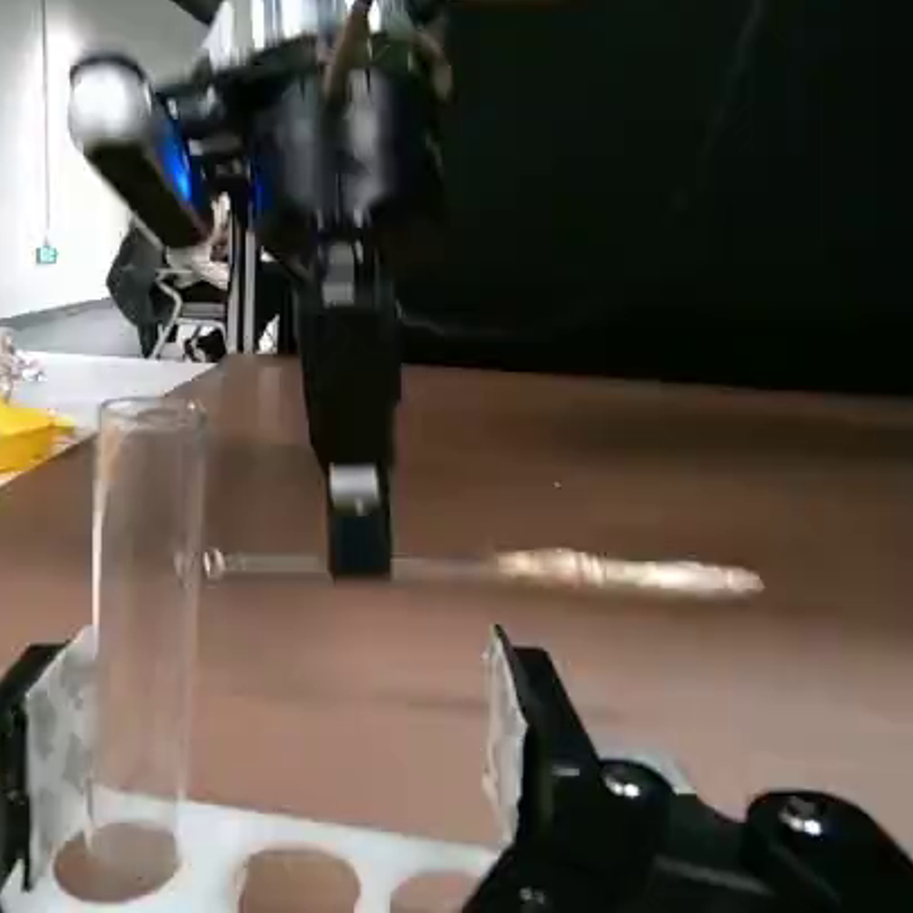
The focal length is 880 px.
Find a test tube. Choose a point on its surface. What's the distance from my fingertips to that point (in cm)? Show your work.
Where the fingertips would meet: at (293, 668), depth: about 15.6 cm
Test tube: at (152, 438), depth: about 17.2 cm
Forward = object depth - fingertip depth = 17.2 - 15.6 = 1.6 cm
Right of the fingertips: about -2.9 cm
Down from the fingertips: about -4.0 cm
Total distance = sqrt(forward^2 + right^2 + down^2) = sqrt(1.6^2 + (-2.9)^2 + (-4.0)^2) = 5.2 cm
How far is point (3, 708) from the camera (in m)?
0.119
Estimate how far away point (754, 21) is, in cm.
113.1
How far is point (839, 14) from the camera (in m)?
1.112
